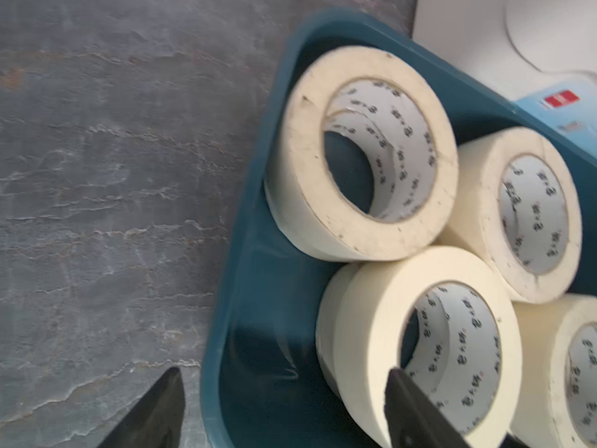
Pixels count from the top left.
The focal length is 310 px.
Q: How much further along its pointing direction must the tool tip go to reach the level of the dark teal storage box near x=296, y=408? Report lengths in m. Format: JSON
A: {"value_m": 0.064}
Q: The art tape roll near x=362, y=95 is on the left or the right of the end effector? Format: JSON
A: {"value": "right"}
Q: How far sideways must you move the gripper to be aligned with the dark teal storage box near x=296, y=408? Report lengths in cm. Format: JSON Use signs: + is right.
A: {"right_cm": 1.0}
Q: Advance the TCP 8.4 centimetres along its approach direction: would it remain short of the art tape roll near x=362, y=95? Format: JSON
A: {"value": true}
